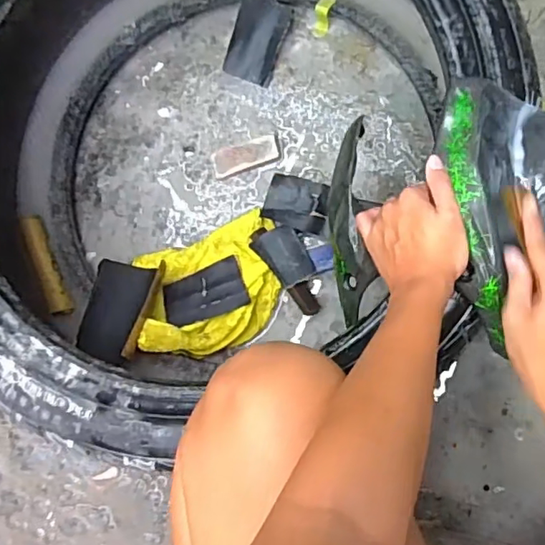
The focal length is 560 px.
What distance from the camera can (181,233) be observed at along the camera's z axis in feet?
2.707

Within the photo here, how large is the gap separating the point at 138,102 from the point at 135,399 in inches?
19.06

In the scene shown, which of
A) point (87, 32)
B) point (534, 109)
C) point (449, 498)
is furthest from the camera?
point (87, 32)

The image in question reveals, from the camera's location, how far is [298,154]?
0.781 m

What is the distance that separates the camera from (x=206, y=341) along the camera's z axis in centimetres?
76.2

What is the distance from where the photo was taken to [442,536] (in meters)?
0.693

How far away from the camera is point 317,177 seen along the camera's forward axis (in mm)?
762

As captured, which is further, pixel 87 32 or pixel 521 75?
pixel 87 32

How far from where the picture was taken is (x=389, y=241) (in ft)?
1.580

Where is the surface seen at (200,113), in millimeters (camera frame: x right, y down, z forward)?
(-95, -230, 836)

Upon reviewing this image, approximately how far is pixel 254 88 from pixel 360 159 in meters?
0.188

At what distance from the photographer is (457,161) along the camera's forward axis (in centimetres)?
46.3

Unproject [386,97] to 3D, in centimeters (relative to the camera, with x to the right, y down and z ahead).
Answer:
(16.5, -24.5, 76.7)

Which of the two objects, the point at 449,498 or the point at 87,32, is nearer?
the point at 449,498

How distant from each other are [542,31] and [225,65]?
1.489 ft

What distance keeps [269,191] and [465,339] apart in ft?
1.212

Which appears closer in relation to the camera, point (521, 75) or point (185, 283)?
point (521, 75)

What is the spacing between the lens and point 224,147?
2.654ft

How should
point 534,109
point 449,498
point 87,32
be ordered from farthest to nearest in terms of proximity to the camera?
point 87,32 > point 449,498 > point 534,109

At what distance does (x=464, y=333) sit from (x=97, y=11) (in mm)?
682

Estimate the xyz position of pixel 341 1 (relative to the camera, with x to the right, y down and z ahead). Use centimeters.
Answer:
(10.4, -37.8, 77.5)

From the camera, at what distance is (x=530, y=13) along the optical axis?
0.737m

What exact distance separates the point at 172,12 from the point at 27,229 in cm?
36.5
